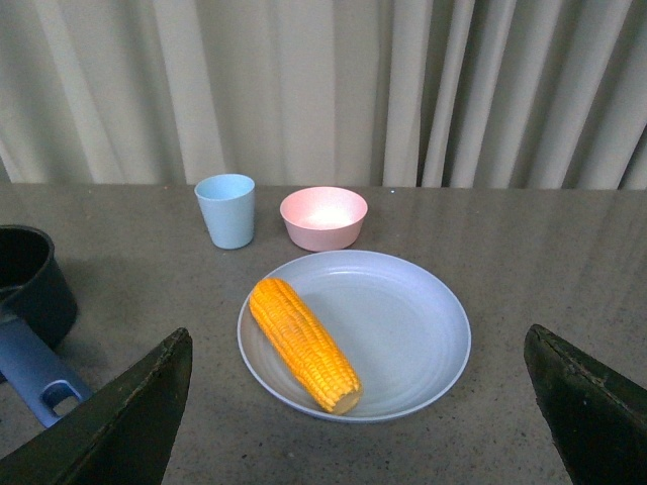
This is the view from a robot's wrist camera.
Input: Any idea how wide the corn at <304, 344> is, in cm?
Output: About 4.5 cm.
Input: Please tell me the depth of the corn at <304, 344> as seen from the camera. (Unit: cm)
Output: The depth is 34.2 cm.
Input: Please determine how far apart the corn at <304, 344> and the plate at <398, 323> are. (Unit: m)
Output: Somewhere around 0.126 m.
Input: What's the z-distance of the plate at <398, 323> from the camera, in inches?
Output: 16.7 in, roughly.
